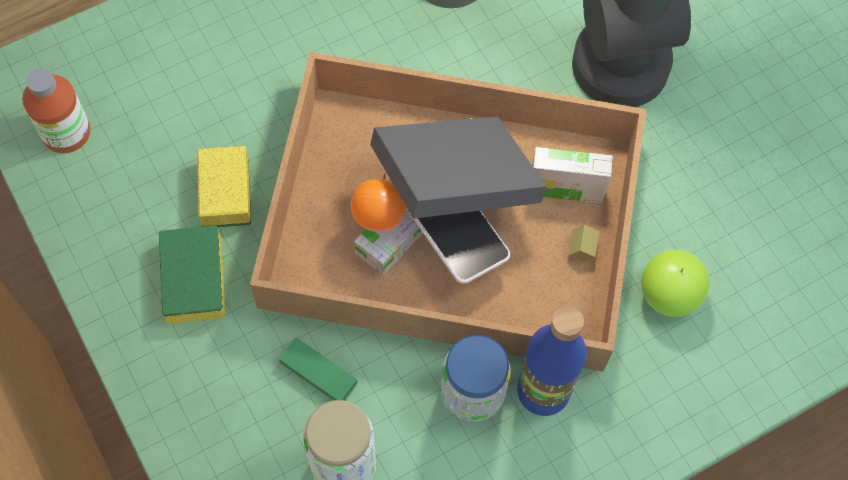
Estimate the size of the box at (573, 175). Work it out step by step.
Real span ≈ 8.3 cm
Opposite edges: (536, 171), (609, 179)
Apparent span = √((609 - 536)² + (179 - 171)²) = 73 px
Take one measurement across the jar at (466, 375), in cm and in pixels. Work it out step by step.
Real span ≈ 7.0 cm
Opposite edges: (442, 371), (507, 384)
Apparent span = √((507 - 442)² + (384 - 371)²) = 66 px
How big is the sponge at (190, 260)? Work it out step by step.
Real span ≈ 10.8 cm
Opposite edges: (188, 228), (194, 320)
Apparent span = √((194 - 188)² + (320 - 228)²) = 92 px
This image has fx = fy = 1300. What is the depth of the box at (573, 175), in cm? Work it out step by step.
Distance = focal length · real span / apparent span = 1300 · 8.3 / 73 = 147.8 cm
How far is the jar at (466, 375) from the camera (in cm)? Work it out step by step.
Distance = focal length · real span / apparent span = 1300 · 7.0 / 66 = 137.9 cm
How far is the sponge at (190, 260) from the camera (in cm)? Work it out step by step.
Distance = focal length · real span / apparent span = 1300 · 10.8 / 92 = 152.6 cm
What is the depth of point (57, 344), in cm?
243.0
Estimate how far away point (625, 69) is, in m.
1.559
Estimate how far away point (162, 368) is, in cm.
145.9
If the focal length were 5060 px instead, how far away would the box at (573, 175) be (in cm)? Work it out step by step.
Distance = focal length · real span / apparent span = 5060 · 8.3 / 73 = 575.3 cm
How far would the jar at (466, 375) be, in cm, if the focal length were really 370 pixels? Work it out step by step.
Distance = focal length · real span / apparent span = 370 · 7.0 / 66 = 39.2 cm
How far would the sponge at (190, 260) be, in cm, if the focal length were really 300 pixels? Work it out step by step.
Distance = focal length · real span / apparent span = 300 · 10.8 / 92 = 35.2 cm
